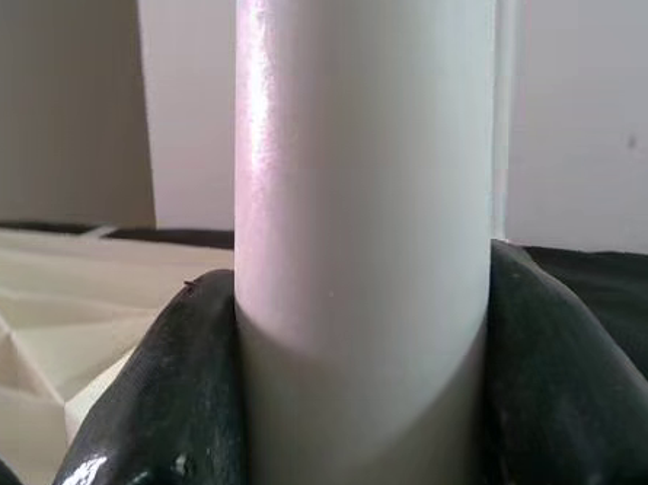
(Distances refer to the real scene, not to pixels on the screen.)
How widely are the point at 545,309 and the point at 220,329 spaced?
1.50 inches

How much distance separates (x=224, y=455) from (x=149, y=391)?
0.011 meters

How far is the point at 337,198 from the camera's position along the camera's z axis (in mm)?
65

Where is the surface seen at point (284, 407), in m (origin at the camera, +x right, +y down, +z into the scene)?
(-0.005, 0.019, 0.068)

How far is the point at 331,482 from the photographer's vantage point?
0.225 feet

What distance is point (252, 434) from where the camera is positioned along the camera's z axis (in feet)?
0.235

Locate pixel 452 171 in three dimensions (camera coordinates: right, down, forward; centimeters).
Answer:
(1.4, -0.8, 6.7)

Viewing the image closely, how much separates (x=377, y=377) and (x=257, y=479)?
2.1cm

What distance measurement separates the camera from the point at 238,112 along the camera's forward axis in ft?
0.245

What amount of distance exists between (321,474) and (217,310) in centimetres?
2.3

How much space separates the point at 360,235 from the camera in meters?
0.065

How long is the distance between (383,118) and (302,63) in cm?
1.1

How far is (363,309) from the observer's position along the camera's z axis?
6.5 centimetres

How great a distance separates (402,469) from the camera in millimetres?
68

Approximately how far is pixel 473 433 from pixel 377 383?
0.015 meters

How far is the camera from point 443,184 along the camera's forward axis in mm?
66

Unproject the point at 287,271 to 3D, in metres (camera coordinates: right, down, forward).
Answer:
(-0.004, 0.003, 0.067)

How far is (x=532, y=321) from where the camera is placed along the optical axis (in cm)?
6.9
